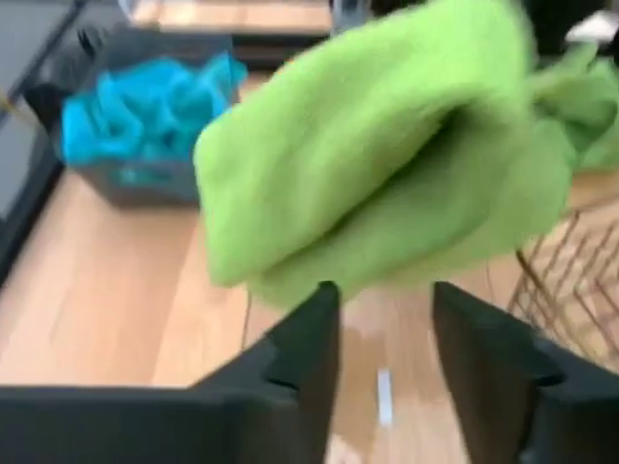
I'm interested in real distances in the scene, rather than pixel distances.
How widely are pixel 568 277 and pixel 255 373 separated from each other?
1.286ft

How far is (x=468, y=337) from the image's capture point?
3.18 inches

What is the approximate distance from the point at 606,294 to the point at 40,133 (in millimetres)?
636

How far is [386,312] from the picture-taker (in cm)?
36.4

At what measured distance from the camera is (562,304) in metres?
0.352

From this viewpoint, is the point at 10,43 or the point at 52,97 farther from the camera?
the point at 10,43

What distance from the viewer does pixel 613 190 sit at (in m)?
0.419

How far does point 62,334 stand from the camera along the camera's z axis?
378 mm

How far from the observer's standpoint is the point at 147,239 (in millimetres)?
429

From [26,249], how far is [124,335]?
150 mm

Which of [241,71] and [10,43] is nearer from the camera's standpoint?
[241,71]

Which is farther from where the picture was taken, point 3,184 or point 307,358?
point 3,184

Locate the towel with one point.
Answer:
(372, 193)

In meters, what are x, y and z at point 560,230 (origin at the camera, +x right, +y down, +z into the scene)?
(0.251, -0.002, 0.395)

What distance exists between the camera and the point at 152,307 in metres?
0.386

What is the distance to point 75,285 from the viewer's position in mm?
406

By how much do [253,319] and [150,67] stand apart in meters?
0.304

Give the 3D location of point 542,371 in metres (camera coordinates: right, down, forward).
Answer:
(0.035, 0.021, 0.059)
